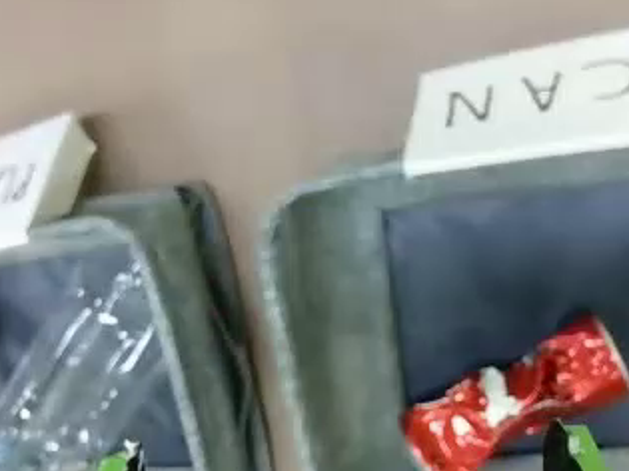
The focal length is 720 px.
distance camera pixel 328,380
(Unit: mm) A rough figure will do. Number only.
397
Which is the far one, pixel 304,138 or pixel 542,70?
pixel 304,138
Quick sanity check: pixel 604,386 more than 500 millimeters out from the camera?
no
